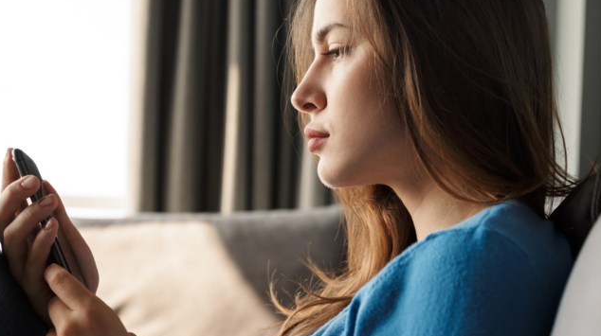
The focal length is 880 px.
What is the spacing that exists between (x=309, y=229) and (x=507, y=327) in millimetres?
1546

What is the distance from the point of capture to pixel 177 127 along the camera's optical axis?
3.20m

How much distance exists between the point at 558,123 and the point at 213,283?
1262 mm

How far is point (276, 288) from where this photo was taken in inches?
84.4

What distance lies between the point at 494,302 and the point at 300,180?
2.63 metres

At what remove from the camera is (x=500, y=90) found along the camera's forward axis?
101 cm

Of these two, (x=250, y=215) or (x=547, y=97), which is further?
(x=250, y=215)

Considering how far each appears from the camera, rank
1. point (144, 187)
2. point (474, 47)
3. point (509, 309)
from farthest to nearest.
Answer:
1. point (144, 187)
2. point (474, 47)
3. point (509, 309)

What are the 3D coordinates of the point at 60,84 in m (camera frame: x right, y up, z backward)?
(-0.99, 0.34, -3.62)

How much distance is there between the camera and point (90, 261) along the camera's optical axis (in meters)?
1.14

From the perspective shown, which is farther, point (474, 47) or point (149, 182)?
point (149, 182)

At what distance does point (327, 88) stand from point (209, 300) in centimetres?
117

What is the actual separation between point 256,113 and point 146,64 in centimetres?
43

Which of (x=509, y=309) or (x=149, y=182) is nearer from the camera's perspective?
(x=509, y=309)

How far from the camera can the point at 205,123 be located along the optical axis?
3.28 metres

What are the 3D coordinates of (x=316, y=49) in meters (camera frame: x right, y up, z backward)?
(0.02, 0.15, -1.12)

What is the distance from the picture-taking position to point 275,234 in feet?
7.29

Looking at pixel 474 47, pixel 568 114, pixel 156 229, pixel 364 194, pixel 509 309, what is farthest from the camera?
pixel 568 114

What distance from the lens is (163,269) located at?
220 cm

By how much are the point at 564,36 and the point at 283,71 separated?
3.18 feet

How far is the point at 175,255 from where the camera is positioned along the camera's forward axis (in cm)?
222

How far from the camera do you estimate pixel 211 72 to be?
129 inches

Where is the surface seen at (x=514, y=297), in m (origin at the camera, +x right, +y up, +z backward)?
(0.17, -0.10, -0.68)
